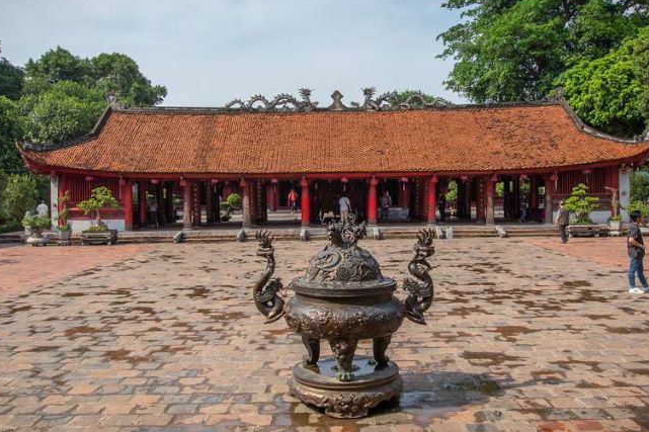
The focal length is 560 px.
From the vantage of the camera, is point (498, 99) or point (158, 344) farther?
point (498, 99)

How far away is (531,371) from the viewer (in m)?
5.97

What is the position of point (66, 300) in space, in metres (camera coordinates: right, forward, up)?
(-4.73, 10.31, -1.56)

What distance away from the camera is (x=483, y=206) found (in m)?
28.0

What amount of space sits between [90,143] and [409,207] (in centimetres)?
1672

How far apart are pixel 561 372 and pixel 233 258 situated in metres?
12.2

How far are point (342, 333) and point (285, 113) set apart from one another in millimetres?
24898

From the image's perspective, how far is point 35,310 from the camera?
952 cm

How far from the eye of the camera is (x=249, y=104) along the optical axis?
28.8 meters

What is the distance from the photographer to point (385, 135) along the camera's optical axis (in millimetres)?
27015

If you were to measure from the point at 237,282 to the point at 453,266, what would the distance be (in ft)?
18.1

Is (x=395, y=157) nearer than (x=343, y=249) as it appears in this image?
No

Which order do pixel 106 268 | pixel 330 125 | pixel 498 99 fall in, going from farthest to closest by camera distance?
pixel 498 99 > pixel 330 125 > pixel 106 268

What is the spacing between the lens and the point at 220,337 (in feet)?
24.8

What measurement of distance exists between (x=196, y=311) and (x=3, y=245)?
1692 centimetres

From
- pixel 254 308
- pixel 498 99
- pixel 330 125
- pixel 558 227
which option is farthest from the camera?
pixel 498 99

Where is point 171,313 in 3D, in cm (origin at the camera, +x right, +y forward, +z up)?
(-248, 913, -158)

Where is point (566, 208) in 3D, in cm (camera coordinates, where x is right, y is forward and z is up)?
(978, 2263, 29)

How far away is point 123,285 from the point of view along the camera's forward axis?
11983 mm

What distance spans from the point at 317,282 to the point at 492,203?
21.6 meters

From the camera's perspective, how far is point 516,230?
76.5 feet

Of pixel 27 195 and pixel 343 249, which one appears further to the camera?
pixel 27 195

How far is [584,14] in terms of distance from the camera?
113ft
